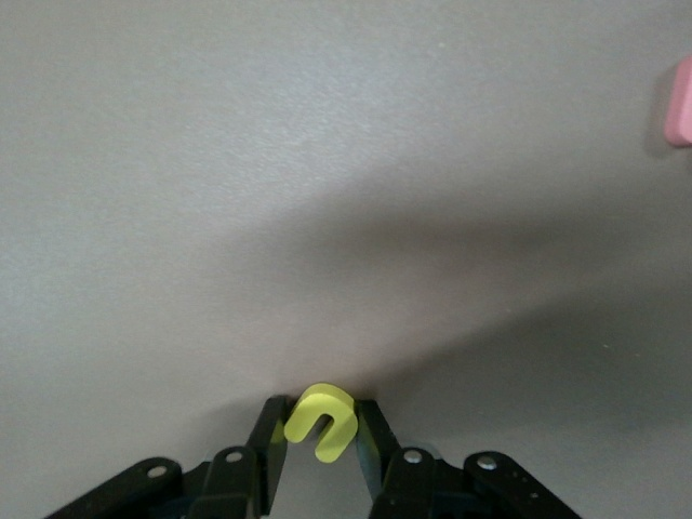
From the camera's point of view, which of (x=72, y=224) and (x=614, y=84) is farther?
(x=72, y=224)

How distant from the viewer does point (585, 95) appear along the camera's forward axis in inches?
4.94

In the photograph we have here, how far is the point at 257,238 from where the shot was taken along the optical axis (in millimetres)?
145

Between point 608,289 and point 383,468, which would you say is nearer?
point 383,468

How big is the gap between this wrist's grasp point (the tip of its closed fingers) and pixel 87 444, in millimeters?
97

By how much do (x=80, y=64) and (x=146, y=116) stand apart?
2.8 centimetres

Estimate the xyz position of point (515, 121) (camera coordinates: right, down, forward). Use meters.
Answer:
(0.051, -0.044, 0.129)

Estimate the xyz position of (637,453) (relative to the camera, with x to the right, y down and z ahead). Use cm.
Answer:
(10.1, 6.6, 14.5)

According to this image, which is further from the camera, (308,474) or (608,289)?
(308,474)

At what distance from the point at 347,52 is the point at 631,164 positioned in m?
0.10

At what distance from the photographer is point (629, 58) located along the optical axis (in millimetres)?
122

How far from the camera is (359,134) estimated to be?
135 millimetres

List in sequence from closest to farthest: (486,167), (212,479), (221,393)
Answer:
(212,479), (486,167), (221,393)

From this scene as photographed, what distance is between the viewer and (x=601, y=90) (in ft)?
0.41

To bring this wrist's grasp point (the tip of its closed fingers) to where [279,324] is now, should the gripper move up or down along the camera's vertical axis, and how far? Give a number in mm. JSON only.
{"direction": "up", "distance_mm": 41}

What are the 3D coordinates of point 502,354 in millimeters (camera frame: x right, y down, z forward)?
(53, 31, 144)

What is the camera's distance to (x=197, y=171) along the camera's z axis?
142 mm

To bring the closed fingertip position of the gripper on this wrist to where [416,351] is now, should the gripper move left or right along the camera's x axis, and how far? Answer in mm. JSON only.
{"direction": "right", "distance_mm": 34}

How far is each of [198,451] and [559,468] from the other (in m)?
0.14

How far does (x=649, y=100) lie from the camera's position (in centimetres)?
12.4

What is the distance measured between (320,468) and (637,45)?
0.17m

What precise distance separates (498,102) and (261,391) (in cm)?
12.8

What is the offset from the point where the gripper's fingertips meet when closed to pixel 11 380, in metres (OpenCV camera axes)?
(-0.125, -0.016, 0.002)

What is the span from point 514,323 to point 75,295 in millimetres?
160

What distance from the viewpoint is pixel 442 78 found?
0.13 meters

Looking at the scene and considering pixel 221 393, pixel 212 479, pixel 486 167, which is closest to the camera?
pixel 212 479

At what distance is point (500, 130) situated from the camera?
0.13m
